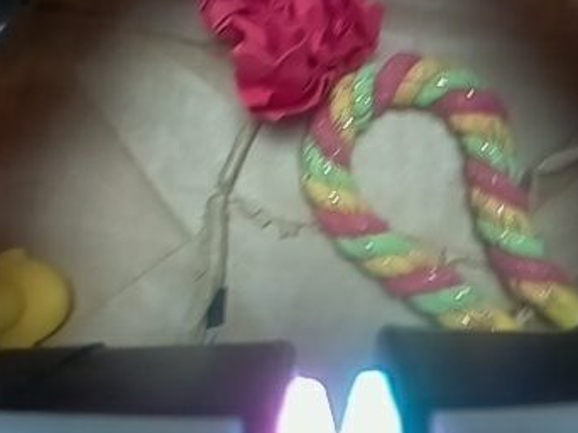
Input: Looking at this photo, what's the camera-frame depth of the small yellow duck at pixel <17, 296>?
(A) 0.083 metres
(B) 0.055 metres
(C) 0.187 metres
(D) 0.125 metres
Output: C
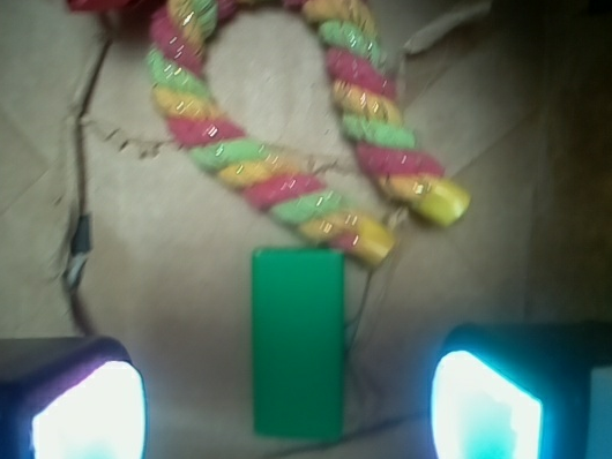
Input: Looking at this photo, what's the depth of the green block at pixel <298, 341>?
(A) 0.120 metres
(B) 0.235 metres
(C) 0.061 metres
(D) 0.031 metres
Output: A
